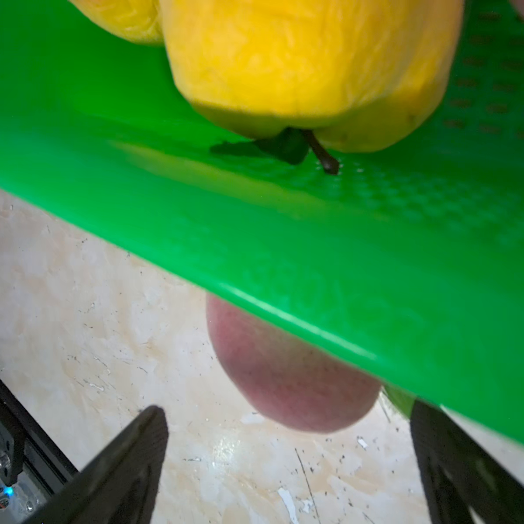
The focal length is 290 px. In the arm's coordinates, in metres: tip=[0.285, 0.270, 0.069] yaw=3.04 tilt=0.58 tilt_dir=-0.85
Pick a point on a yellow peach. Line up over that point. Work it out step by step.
Yellow peach: pixel (309, 59)
Going straight down, the gripper lands at: (289, 420)
Offset right in the image ≈ 0.017 m
Offset up in the image ≈ 0.088 m
Image right, in the arm's axes = (cos(yaw), sin(yaw)) = (cos(3.04), sin(3.04)) = (-0.995, 0.101)
Image up, in the arm's axes = (-sin(yaw), cos(yaw)) = (-0.101, -0.995)
Move = offset right * image right + offset up * image up = 0.017 * (-0.995, 0.101) + 0.088 * (-0.101, -0.995) = (-0.026, -0.086) m
Goal = tip + move = (0.285, 0.270) + (-0.026, -0.086) = (0.259, 0.184) m
Distance to move = sqrt((-0.026)^2 + (-0.086)^2) = 0.090 m
Lined up to begin with (within 0.02 m)? 0.090 >= 0.02, so no
